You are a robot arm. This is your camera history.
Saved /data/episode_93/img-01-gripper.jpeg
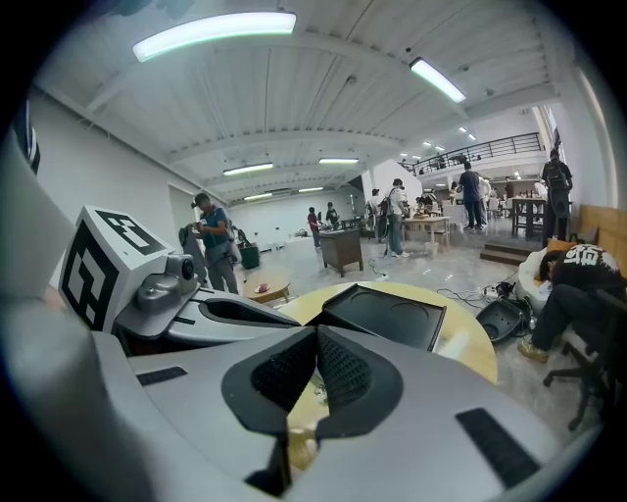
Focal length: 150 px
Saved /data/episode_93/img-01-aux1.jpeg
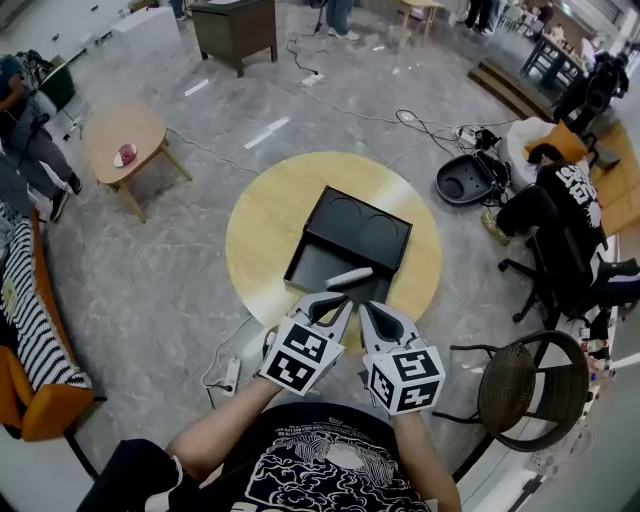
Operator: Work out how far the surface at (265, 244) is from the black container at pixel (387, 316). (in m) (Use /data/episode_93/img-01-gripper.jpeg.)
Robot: About 4.99 meters.
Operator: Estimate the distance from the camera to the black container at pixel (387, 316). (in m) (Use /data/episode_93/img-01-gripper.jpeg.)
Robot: About 0.28 meters.
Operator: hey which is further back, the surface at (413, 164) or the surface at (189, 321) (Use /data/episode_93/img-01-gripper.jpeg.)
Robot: The surface at (413, 164).
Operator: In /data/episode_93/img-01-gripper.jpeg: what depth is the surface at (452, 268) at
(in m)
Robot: About 1.87 meters.
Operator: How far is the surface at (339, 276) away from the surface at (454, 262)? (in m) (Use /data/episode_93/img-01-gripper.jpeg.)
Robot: About 2.07 meters.
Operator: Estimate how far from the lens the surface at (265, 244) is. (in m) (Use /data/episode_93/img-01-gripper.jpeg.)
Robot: About 4.87 meters.
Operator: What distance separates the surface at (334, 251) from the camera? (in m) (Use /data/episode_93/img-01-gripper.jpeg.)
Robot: About 2.52 meters.
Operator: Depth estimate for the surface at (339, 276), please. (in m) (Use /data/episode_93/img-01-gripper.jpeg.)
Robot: About 2.63 meters.
